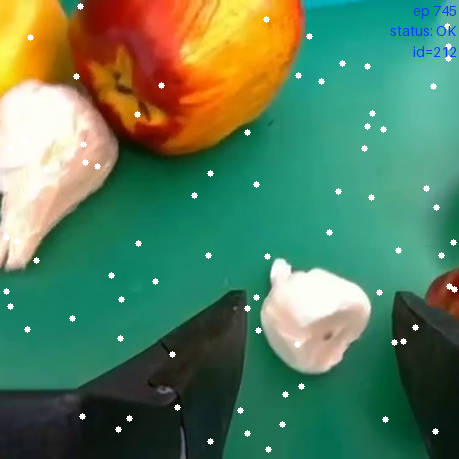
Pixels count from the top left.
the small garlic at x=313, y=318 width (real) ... 3.2 cm.
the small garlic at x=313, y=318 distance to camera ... 11.9 cm.
